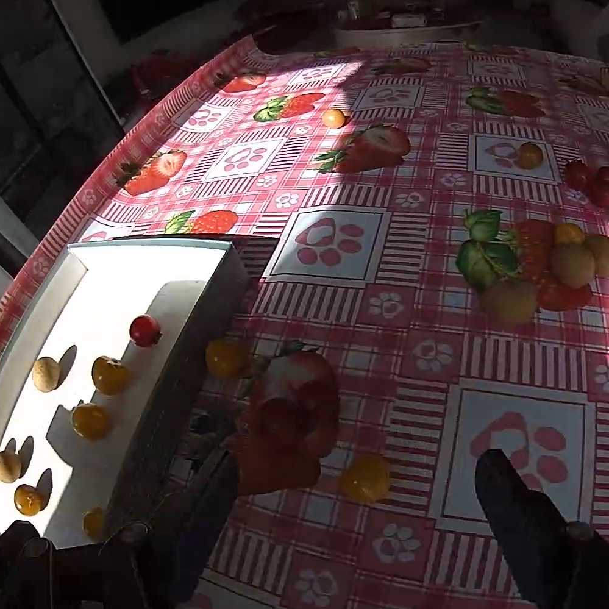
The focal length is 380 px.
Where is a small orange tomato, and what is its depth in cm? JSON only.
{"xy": [228, 358], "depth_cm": 19.0}
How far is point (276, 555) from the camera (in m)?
0.152
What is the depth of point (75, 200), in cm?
27.8
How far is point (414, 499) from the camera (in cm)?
15.4
